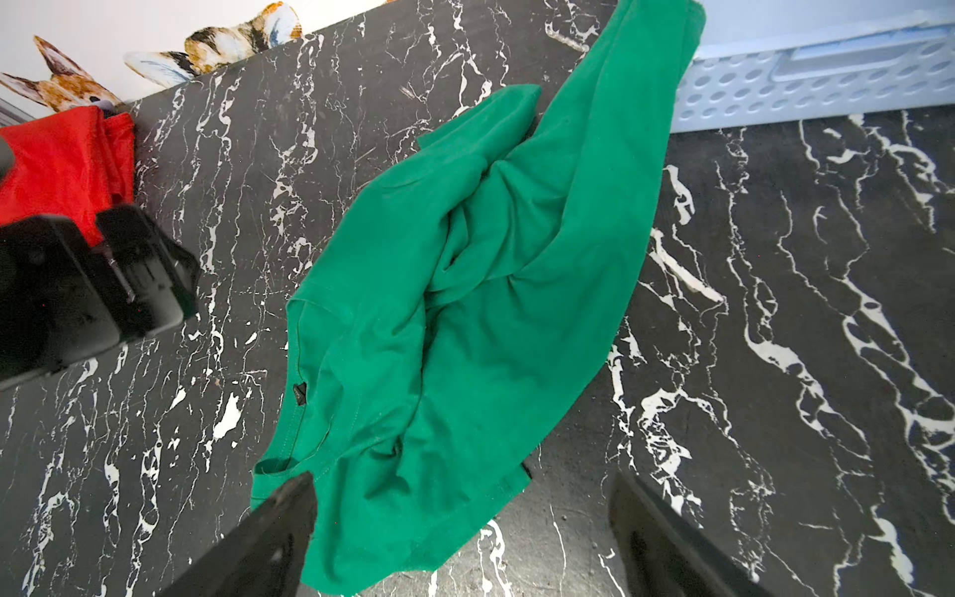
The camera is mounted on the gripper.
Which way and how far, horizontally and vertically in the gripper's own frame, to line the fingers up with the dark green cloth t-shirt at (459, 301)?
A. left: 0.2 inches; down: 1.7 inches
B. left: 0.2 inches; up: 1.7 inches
A

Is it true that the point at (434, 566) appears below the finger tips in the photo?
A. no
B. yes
B

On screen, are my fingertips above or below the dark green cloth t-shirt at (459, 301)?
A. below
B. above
A

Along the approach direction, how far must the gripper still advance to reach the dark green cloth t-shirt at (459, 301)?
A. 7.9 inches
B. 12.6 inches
A

